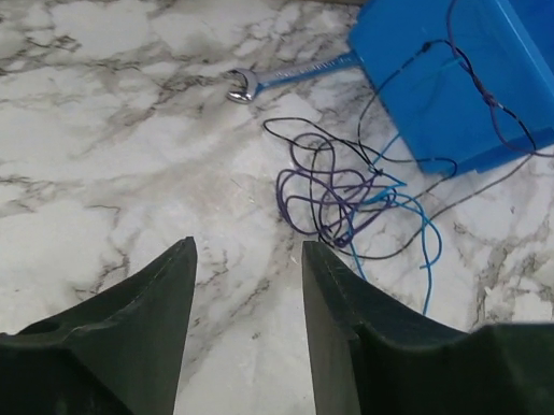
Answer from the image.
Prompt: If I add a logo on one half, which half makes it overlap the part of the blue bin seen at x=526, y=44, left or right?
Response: right

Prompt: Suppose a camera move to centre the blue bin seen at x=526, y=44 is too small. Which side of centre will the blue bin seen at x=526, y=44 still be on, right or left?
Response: right

